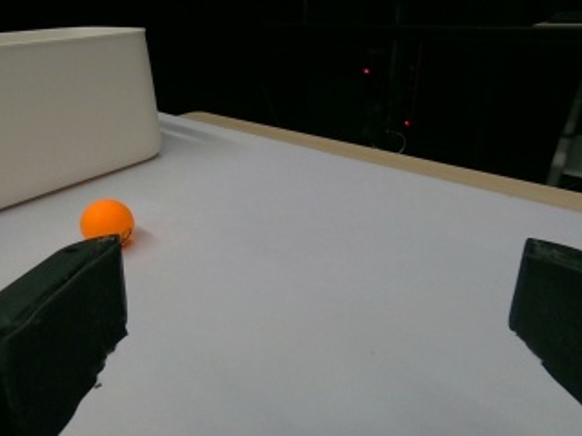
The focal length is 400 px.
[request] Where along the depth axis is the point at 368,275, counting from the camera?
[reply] ~28.4 cm
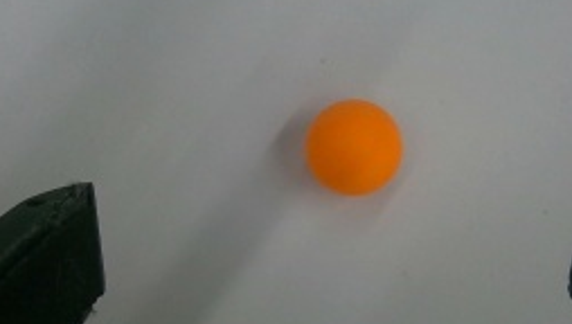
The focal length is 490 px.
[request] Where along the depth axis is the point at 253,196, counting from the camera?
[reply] ~22.8 cm
